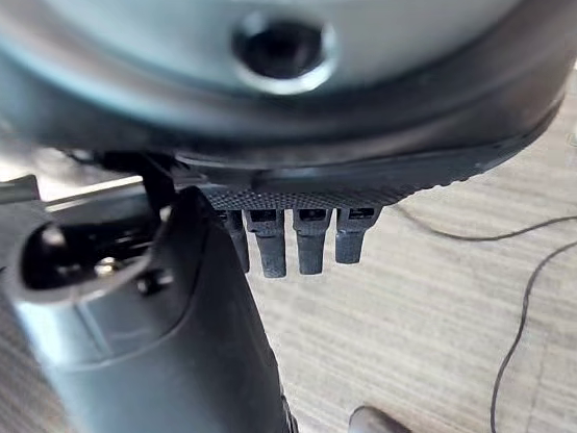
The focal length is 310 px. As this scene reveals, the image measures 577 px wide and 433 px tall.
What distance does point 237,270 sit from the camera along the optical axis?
2.76 inches

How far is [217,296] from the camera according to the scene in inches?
2.38

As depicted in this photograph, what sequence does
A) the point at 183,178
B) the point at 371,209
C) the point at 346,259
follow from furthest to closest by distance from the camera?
the point at 346,259 > the point at 371,209 > the point at 183,178

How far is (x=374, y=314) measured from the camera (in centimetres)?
62.4

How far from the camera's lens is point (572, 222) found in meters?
0.567

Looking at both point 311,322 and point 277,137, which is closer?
point 277,137

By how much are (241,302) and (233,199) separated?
1.27 inches

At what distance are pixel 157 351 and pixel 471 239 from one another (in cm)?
67.7

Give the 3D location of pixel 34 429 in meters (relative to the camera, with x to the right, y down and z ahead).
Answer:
(-0.554, 0.466, 0.684)

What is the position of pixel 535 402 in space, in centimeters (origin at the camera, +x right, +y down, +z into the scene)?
(41.1, 30.9, 49.9)

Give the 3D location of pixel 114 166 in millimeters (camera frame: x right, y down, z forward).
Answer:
(-30, -9, 55)

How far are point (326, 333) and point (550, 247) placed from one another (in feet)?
1.480

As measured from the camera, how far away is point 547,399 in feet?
1.627

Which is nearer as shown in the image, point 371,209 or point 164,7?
point 164,7

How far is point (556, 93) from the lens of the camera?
0.197 ft

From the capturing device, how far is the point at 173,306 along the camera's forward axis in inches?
2.05

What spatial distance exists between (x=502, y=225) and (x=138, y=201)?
70.4 centimetres

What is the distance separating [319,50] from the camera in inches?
1.89

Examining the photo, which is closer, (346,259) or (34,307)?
(34,307)

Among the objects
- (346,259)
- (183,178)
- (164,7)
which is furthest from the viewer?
(346,259)

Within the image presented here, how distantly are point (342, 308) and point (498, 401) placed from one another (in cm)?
30.5

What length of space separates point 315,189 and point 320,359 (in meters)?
0.634

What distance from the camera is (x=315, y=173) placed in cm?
6.8
